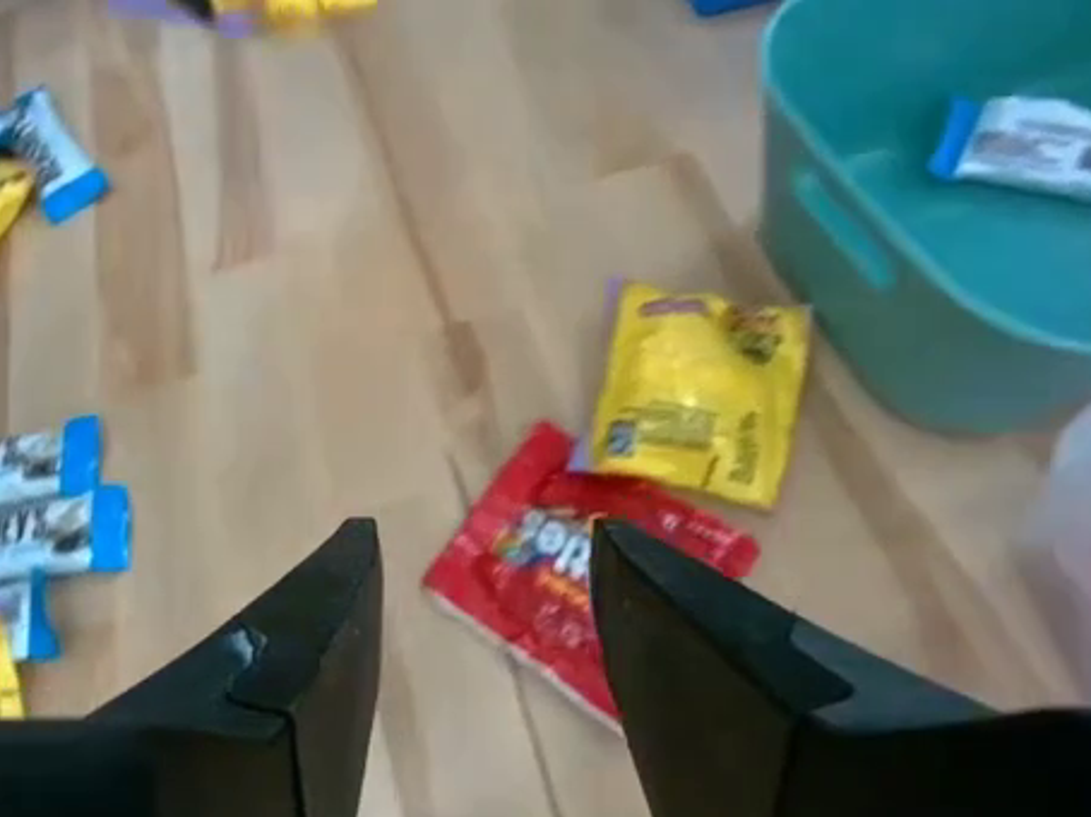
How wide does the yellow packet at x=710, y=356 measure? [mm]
63

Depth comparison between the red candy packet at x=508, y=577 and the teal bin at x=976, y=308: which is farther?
red candy packet

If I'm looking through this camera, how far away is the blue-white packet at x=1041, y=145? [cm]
27.0

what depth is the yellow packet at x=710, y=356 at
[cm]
25.9

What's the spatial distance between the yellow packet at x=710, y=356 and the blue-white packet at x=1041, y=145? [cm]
14.2

